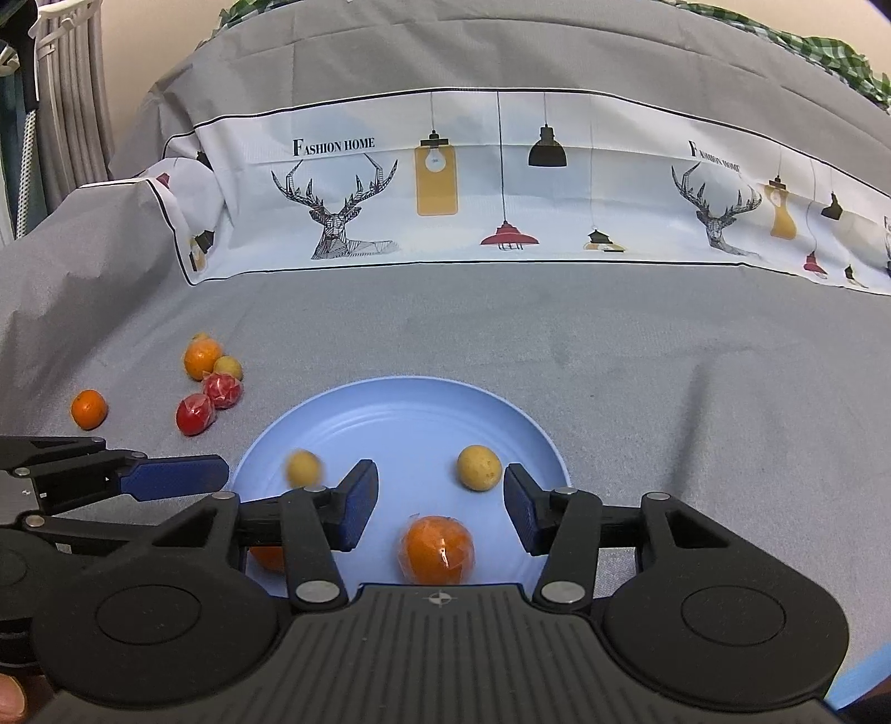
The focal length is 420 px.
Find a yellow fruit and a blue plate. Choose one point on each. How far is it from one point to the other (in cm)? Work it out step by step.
Yellow fruit: pixel (478, 463), depth ≈ 24.2 cm
Blue plate: pixel (412, 426), depth ≈ 29.1 cm
Difference in the image plane ≈ 4.5 cm
Depth difference = 29.1 - 24.2 = 4.9 cm
Straight-line distance = sqrt(difference in the image plane^2 + depth difference^2) = sqrt(4.5^2 + 4.9^2) = 6.7 cm
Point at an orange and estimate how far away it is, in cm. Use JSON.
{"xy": [437, 546], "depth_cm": 18.6}
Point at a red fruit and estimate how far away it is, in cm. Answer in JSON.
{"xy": [196, 413], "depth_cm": 28.4}
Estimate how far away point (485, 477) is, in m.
0.239
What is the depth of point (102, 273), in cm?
33.0
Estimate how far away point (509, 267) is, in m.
0.500
